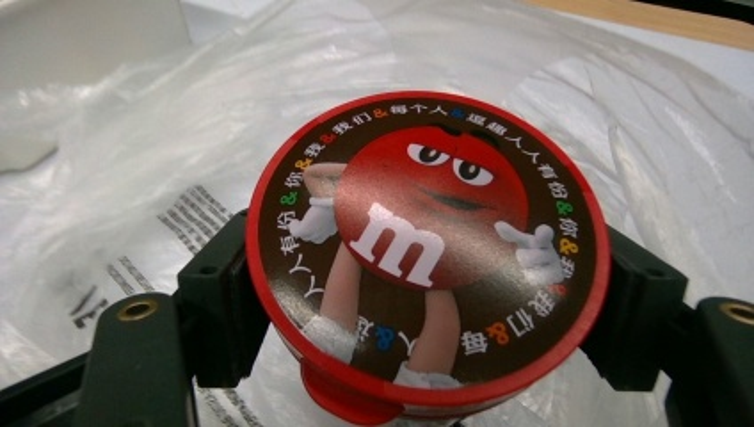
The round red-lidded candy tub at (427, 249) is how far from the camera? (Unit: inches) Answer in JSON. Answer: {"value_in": 2.8}
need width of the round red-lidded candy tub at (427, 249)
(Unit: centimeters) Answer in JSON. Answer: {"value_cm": 6.7}
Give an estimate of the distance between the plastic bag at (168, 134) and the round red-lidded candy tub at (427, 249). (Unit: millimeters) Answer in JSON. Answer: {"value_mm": 164}
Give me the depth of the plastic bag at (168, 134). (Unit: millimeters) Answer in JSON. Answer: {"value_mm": 184}
